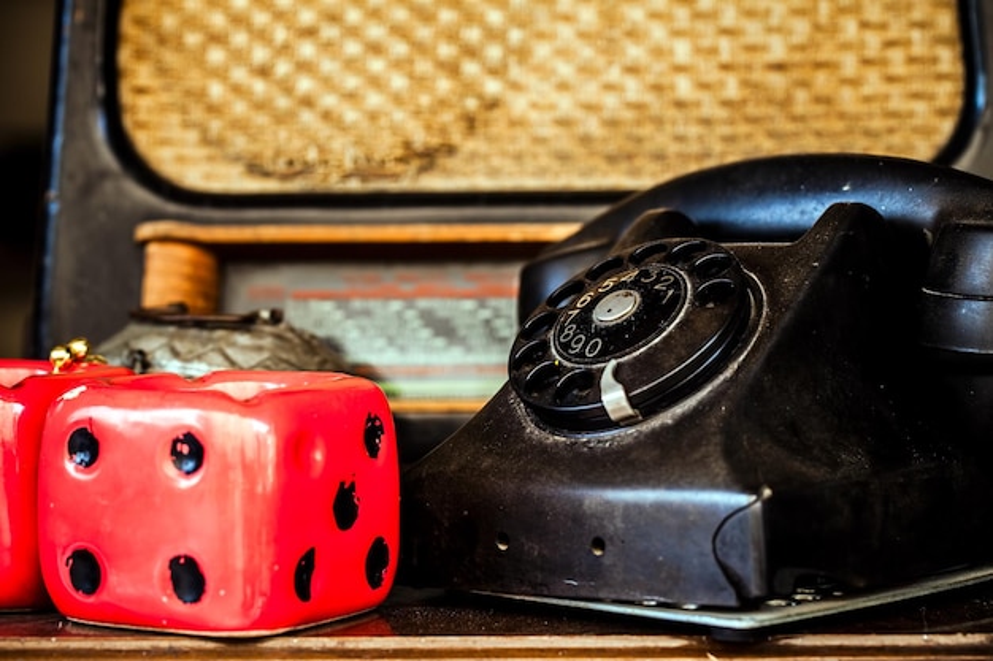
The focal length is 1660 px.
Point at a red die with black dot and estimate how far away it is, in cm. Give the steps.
Position in the image: (219, 501)
Opposite edges: (42, 511), (397, 492)
Span in the image = √((397 − 42)² + (511 − 492)²) = 356 px
Physical span ≈ 9.8 cm
Depth = focal length × physical span / span in the image = 1660 × 9.8 / 356 = 45.7 cm
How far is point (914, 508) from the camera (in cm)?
49.1
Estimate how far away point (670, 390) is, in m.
0.489
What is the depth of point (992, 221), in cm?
54.0
